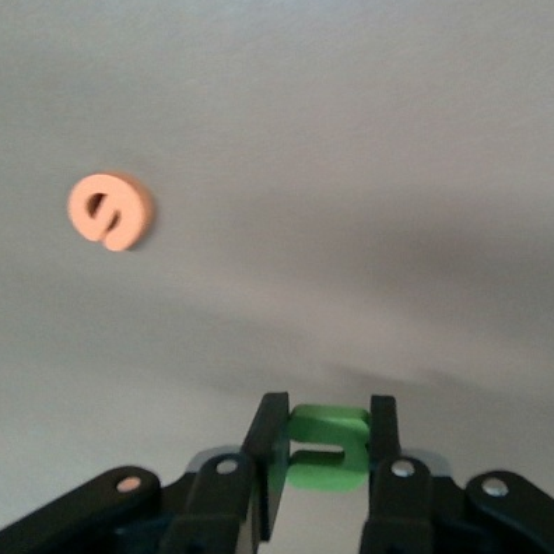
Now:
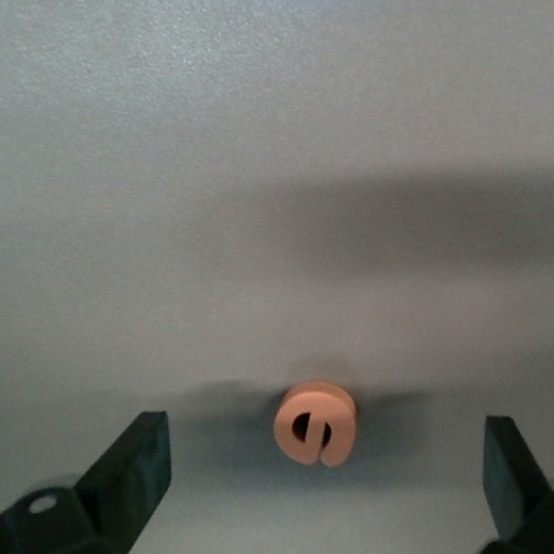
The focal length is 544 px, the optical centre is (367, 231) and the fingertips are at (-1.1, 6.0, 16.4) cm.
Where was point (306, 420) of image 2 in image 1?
[100, 200]
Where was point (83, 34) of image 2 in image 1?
out of view
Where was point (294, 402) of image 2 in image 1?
[99, 179]
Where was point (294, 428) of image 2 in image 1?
[88, 202]
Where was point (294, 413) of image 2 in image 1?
[94, 189]
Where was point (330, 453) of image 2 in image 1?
[112, 238]
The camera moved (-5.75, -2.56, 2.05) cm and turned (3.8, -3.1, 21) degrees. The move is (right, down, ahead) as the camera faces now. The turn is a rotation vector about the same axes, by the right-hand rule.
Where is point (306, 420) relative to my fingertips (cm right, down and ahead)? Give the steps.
Same point in image 1: (100, 200)
Lens distortion: small
Without the rotation = (100, 200) rotated by (-3.8, 3.1, -21) degrees = (147, 326)
Parallax in x = 147 - 306 = -159 px
Pixels from centre = 147 - 367 = -220 px
Depth = (focal length × move right - pixels from centre × move ahead) / parallax = (544 × (-5.75) - (-220) × 2.05) / (-159) = (-3128 - (-451)) / (-159) = -2677 / (-159) = 16.8 cm
Right of the camera = (x - centre x) × depth / focal length = (306 - 367) × 16.8 / 544 = -1.9 cm
Down from the camera = (y - centre y) × depth / focal length = (420 - 231) × 16.8 / 544 = 5.8 cm
Offset = (right, down, depth) - fingertips = (-1.9, 5.8, 16.8) - (-1.1, 6.0, 16.4) = (-0.8, -0.2, 0.4) cm
Is that point where the fingertips would close? maybe
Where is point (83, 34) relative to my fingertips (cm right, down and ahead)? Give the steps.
Same point in image 1: out of view, so can't triangulate
Depth by eye ≈ 15.1 cm
Right of the camera ≈ -8.0 cm
Down from the camera ≈ -5.6 cm
Offset = (right, down, depth) - fingertips = (-8.0, -5.6, 15.1) - (-1.1, 6.0, 16.4) = (-6.9, -11.6, -1.3) cm
Is that point where the fingertips would close? no
